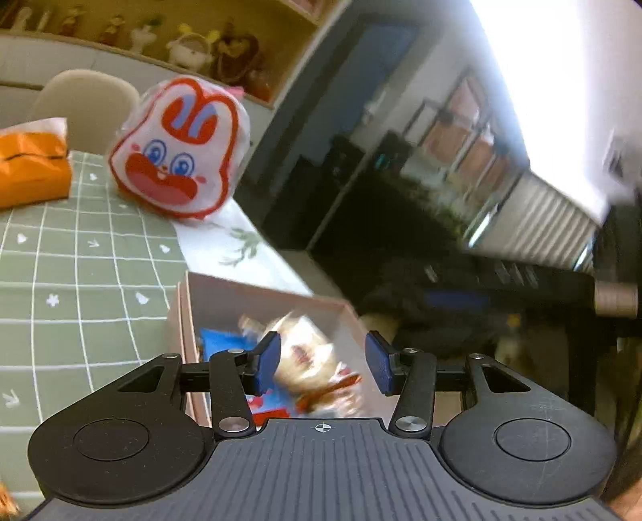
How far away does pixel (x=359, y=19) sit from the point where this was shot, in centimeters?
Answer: 231.3cm
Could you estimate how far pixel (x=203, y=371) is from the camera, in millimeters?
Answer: 88mm
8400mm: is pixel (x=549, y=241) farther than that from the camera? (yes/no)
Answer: no
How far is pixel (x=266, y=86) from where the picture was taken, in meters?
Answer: 1.216m
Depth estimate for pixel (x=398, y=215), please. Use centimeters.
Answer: 198.9cm
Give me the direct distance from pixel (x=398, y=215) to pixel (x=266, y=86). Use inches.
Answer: 47.6in
